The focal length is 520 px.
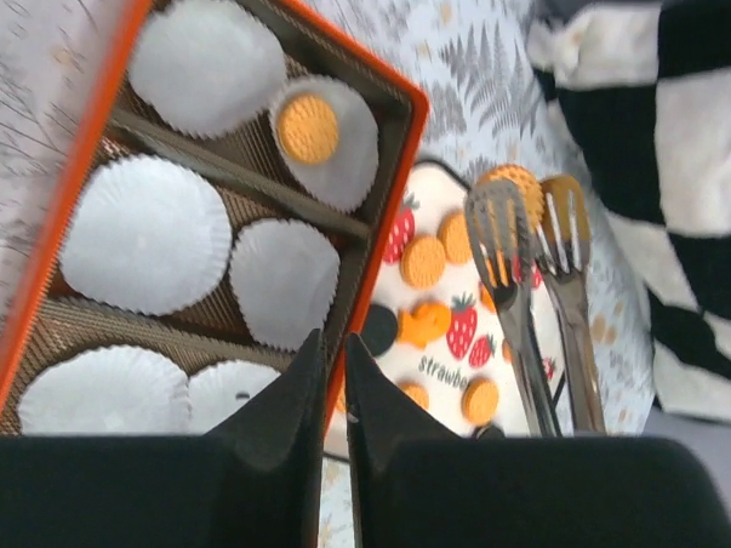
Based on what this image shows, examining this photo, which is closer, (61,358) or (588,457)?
(588,457)

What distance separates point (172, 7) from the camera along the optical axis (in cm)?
30.1

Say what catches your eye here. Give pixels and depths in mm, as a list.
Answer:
- white paper liner [146,233]: 313 mm

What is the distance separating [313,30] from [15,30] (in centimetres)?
16.8

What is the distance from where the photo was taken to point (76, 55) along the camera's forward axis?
11.18 inches

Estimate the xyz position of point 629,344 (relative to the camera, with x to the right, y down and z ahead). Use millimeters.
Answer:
(380, 102, 764)

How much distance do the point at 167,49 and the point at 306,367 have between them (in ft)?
0.88

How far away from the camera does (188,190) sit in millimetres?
320

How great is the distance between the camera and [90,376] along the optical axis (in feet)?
1.00

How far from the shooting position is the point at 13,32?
26.5cm

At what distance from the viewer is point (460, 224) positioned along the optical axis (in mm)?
485

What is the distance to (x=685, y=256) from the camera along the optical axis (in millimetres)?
550

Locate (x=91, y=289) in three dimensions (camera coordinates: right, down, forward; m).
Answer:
(-0.157, 0.009, 0.291)

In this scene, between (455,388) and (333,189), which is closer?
(333,189)

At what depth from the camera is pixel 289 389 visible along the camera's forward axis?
0.10 m

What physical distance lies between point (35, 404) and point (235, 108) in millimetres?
214

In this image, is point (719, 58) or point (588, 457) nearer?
point (588, 457)

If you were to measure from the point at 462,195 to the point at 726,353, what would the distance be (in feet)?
1.36
